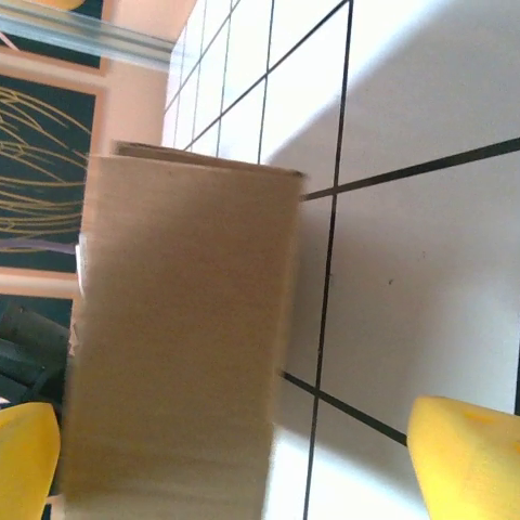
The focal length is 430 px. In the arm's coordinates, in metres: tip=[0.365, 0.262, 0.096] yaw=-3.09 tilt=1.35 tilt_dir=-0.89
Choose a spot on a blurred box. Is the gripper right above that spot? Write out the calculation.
Blurred box: pixel (180, 325)
Going straight down, the gripper lands at: (508, 427)
Error right in the picture ≈ -0.003 m
Error up in the picture ≈ 0.022 m
Picture right, in the arm's axes = (cos(yaw), sin(yaw)) = (cos(-3.09), sin(-3.09)) = (-0.999, -0.052)
Picture up, in the arm's axes = (-sin(yaw), cos(yaw)) = (0.052, -0.999)
Move = error right * picture right + error up * picture up = -0.003 * (-0.999, -0.052) + 0.022 * (0.052, -0.999) = (0.004, -0.022) m
Goal = tip + move = (0.365, 0.262) + (0.004, -0.022) = (0.369, 0.240) m
Distance to move = sqrt(0.004^2 + (-0.022)^2) = 0.022 m
Lined up (within 0.02 m)? 0.022 >= 0.02, so no
